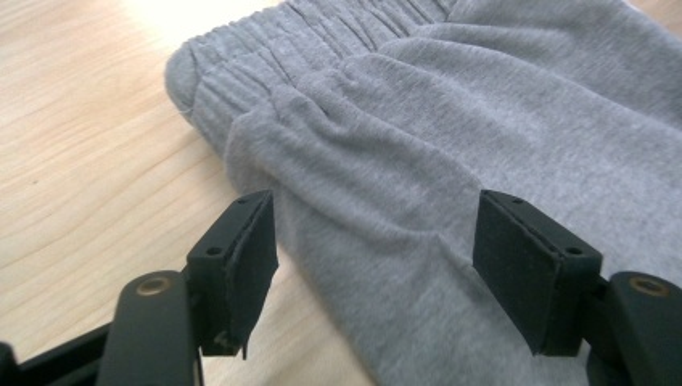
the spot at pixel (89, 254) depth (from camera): 135mm
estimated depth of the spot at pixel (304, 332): 126mm
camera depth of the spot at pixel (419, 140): 122mm
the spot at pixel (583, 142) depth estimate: 138mm
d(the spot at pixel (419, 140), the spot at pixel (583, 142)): 71mm
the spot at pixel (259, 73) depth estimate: 136mm
